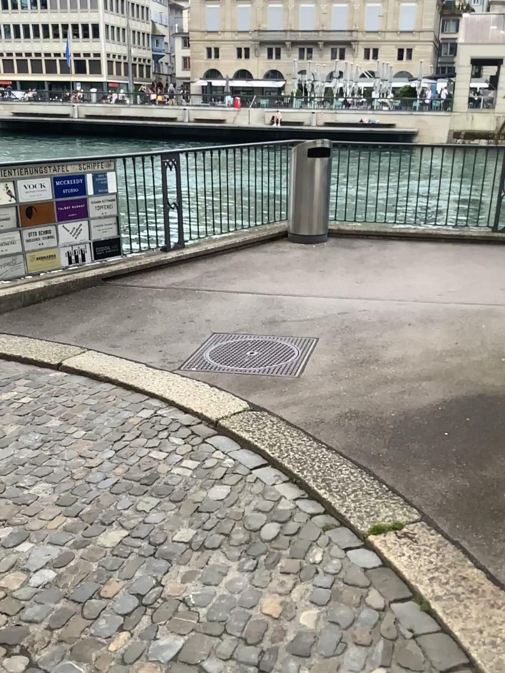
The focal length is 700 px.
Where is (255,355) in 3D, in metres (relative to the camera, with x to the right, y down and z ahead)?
(0.02, 0.13, 4.71)

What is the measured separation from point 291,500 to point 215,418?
3.22 ft

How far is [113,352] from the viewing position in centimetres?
492

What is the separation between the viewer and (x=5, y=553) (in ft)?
8.73

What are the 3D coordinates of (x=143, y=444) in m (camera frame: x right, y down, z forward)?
(-0.56, 0.56, 3.61)

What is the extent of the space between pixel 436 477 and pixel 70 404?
2.17 metres

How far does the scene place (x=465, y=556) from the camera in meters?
2.58

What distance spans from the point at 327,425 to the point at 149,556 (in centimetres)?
138

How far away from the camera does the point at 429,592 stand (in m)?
2.39

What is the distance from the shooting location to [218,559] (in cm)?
262

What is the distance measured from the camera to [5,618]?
230 cm

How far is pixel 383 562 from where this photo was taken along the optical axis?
8.40 feet

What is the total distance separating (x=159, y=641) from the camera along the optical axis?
219cm

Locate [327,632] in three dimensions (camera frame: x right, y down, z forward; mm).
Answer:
(241, 953, 2213)

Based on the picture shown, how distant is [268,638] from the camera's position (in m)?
2.19
